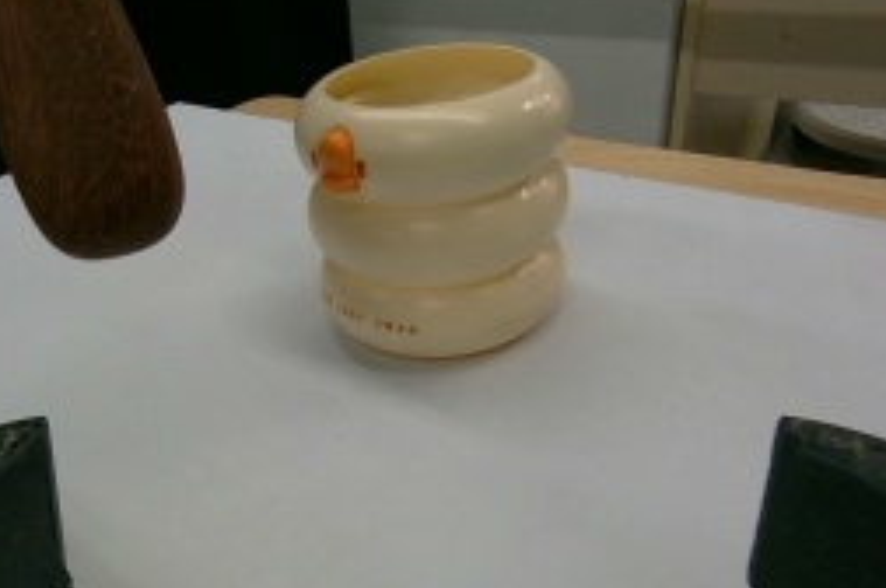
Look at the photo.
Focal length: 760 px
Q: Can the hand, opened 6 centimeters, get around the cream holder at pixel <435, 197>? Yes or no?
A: no
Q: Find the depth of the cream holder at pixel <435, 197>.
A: roughly 25.9 centimeters
